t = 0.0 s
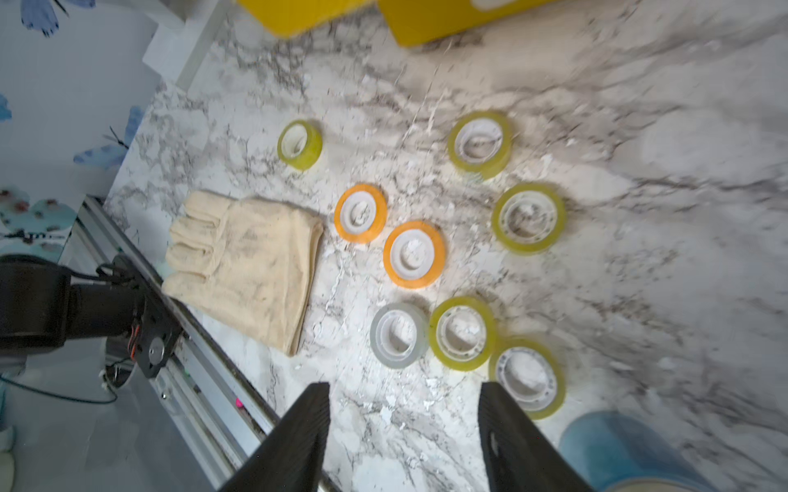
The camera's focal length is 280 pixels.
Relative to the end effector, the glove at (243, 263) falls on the left.
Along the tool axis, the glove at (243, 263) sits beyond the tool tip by 20.5cm.
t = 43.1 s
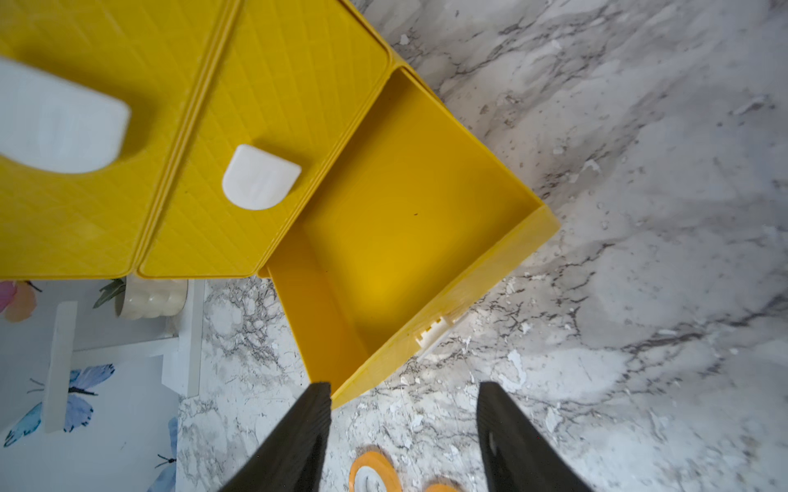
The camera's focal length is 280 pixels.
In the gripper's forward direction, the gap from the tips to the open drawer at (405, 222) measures 14.7cm.
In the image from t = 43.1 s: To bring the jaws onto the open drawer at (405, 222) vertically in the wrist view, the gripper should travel 0.2cm up.
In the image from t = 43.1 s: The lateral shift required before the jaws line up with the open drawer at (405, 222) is 0.6cm to the right.
